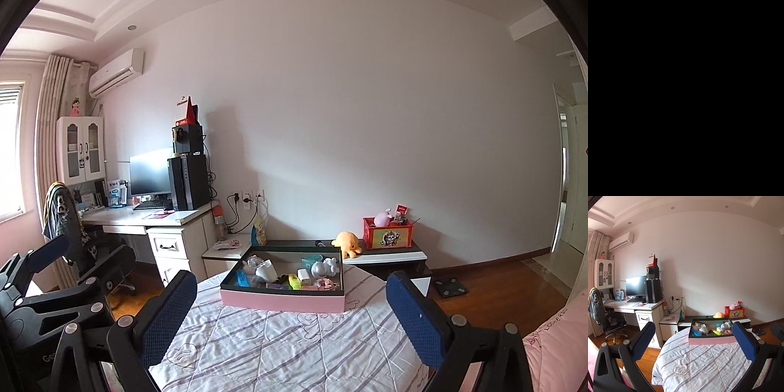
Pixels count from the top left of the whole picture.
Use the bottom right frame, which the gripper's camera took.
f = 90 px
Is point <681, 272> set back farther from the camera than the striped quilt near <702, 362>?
yes

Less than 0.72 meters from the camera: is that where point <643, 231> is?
no

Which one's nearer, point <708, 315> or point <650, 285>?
point <650, 285>

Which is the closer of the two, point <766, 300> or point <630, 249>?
point <766, 300>

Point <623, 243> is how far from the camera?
1.55 meters

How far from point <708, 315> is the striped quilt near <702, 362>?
1.34 meters

